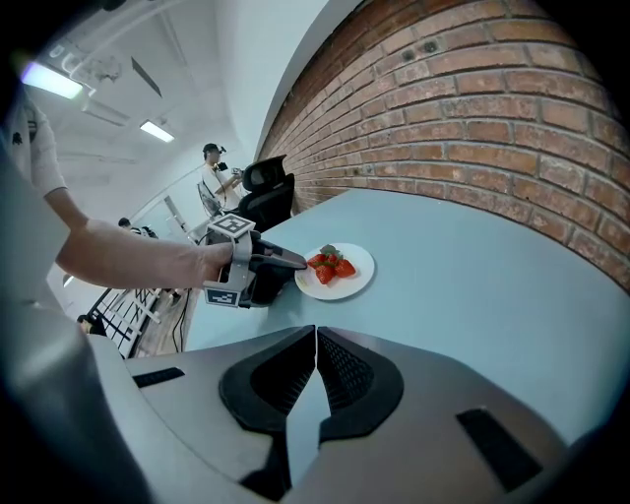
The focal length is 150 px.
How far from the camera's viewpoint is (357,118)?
1.440ft

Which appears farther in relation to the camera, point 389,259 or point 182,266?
point 389,259

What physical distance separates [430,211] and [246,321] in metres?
0.501

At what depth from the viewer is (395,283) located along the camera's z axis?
0.218m

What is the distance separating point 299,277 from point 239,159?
13.198 feet

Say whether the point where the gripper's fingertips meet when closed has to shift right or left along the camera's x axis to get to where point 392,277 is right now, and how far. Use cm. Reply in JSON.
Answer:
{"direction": "right", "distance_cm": 13.3}

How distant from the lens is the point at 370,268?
258mm

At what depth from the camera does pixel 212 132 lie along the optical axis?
248.4 centimetres

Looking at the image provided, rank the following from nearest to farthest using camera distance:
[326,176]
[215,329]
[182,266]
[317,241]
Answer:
[182,266] < [215,329] < [317,241] < [326,176]

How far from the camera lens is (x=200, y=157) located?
2.626m

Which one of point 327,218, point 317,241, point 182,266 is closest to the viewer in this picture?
point 182,266

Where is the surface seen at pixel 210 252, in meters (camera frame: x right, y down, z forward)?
(-0.163, 0.002, 0.202)

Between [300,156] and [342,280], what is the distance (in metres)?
1.091

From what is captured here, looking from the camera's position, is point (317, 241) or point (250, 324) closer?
point (250, 324)

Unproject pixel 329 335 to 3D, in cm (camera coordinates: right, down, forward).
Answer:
(0.9, 5.6, 9.2)

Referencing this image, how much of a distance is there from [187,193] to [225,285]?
4.239m

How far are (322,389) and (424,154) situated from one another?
556mm

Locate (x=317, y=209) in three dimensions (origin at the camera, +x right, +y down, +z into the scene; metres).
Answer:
(0.006, -0.177, 0.616)

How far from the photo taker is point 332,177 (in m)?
0.820

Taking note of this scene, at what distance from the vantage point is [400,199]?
438mm

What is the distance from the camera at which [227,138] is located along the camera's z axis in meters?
2.710

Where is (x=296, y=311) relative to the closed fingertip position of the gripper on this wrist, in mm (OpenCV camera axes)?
(-25, 49, 133)

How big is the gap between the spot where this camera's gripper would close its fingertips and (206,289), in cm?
16.3

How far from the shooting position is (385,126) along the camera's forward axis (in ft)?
1.221

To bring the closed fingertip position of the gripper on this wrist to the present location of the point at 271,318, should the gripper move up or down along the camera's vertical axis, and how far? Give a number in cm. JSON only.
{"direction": "down", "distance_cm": 6.6}

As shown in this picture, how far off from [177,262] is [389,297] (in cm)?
32.1

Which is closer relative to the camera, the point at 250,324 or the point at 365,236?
the point at 250,324
